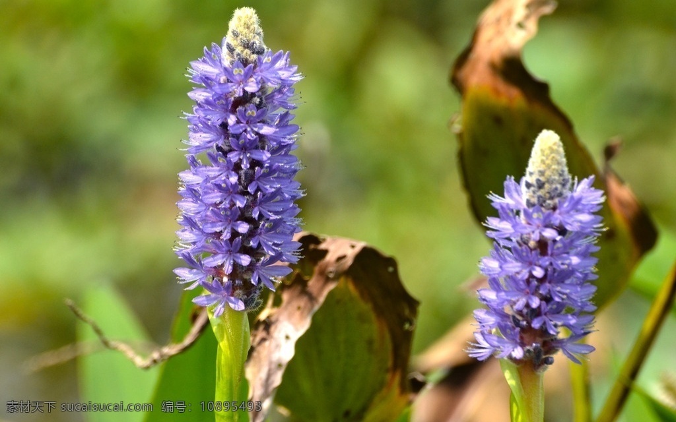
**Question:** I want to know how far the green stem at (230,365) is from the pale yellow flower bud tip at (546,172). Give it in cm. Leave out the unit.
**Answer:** 12.4

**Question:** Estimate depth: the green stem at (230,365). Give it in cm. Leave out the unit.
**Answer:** 40.2

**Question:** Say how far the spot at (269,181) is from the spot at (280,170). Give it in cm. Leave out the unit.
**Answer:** 0.8

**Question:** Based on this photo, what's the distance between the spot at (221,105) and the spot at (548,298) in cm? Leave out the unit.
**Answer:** 12.4

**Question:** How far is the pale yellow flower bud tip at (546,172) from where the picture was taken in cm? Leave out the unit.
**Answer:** 37.4

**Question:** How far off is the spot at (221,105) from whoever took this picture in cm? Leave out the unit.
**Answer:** 39.3

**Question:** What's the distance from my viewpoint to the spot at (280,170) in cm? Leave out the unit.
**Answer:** 39.8

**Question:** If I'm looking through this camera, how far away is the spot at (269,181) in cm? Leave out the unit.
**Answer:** 39.3

